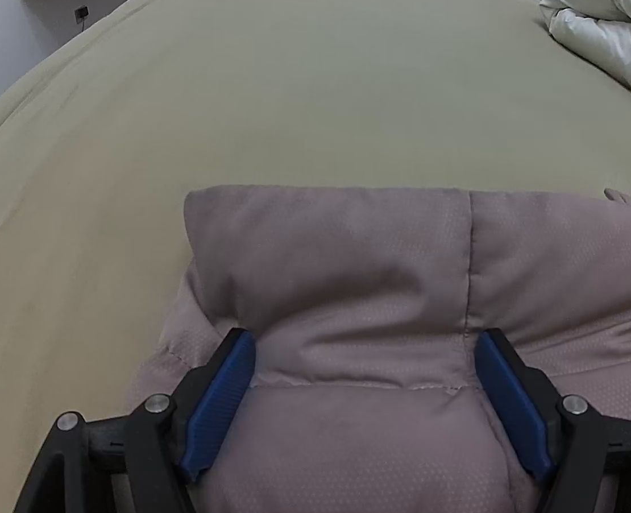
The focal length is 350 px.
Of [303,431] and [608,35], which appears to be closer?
[303,431]

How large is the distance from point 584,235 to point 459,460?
9.4 centimetres

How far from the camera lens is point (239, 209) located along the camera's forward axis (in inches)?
4.96

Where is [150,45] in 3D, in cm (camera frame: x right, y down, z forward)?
(-18.6, -21.8, 29.2)

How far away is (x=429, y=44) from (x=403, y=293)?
33.6 centimetres

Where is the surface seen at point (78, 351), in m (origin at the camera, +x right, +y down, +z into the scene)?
(-0.110, 0.044, 0.127)

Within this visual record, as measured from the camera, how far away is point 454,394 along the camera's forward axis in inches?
3.89

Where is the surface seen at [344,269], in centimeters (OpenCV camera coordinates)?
(0.9, 0.4, 11.5)

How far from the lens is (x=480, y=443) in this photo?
0.249 ft

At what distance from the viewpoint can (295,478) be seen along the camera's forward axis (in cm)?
7.7

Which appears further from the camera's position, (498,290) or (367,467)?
(498,290)

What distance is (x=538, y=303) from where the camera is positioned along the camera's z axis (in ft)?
0.34

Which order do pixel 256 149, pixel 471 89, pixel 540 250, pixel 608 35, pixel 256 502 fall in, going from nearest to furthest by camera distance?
pixel 256 502 < pixel 540 250 < pixel 256 149 < pixel 471 89 < pixel 608 35

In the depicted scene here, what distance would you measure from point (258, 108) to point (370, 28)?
21.2cm

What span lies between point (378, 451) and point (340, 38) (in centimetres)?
34.9

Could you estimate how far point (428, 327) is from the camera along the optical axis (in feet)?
0.37

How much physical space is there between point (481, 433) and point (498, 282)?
5.3 centimetres

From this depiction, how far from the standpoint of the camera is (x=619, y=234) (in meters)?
0.10

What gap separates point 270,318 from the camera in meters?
0.12

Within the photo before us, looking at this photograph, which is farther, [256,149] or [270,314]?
[256,149]

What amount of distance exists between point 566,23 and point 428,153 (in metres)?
0.56

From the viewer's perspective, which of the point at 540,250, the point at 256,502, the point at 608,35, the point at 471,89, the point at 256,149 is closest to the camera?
the point at 256,502

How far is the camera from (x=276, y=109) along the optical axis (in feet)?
0.73
